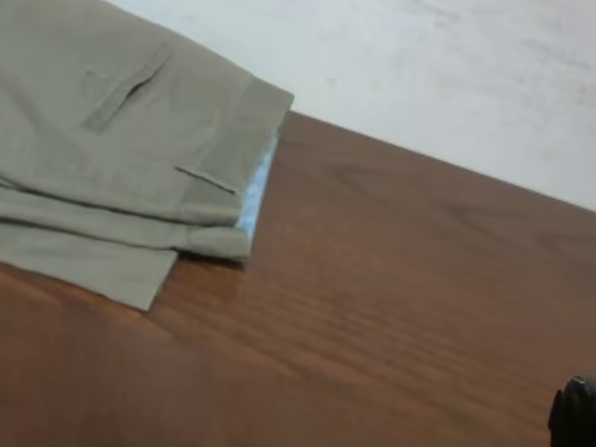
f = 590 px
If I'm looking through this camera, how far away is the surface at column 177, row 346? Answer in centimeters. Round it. 31 cm
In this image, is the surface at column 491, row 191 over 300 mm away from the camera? Yep
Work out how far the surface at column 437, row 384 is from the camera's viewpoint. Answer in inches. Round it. 14 in
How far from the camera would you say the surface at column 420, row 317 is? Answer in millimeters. 401 mm
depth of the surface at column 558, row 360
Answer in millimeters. 412 mm
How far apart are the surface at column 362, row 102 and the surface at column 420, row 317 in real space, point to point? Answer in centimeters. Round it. 26 cm
